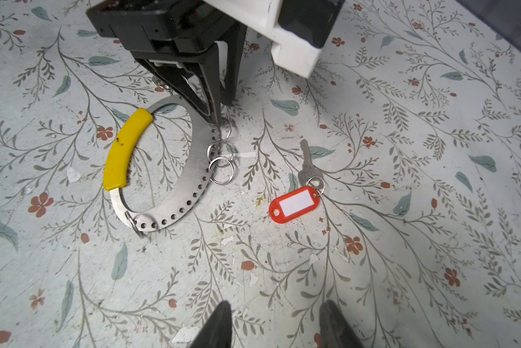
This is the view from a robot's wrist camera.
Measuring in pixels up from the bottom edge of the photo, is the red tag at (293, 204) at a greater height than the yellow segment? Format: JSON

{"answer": "no"}

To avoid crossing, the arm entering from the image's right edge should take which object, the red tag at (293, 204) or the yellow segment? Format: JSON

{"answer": "the red tag"}

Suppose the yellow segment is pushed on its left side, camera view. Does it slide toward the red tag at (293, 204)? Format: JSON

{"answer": "yes"}

